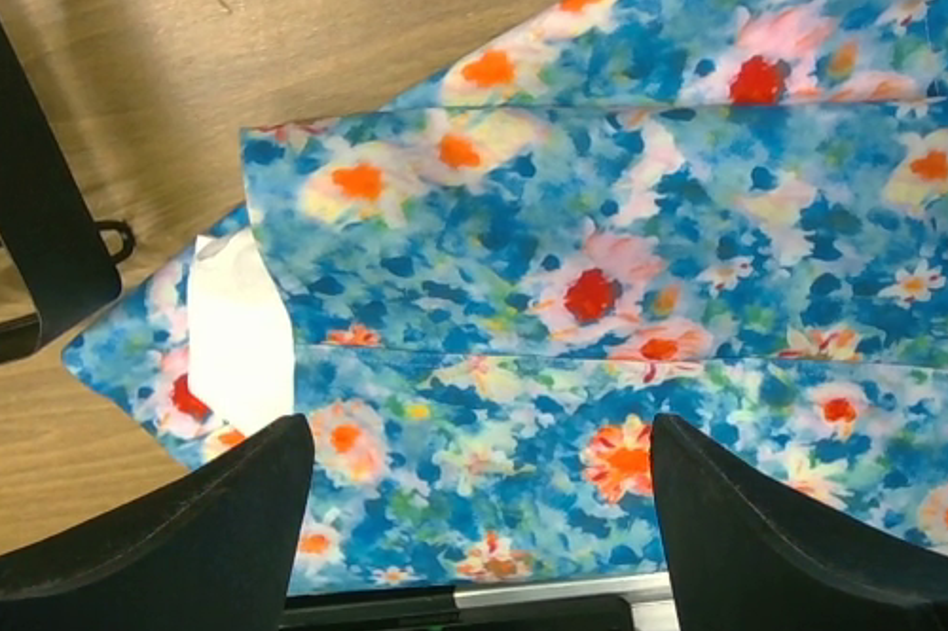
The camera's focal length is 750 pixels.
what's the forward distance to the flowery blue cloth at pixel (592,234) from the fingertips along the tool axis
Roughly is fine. about 13 cm
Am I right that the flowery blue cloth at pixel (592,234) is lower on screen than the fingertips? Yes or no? no
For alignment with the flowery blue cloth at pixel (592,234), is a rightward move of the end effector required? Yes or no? yes
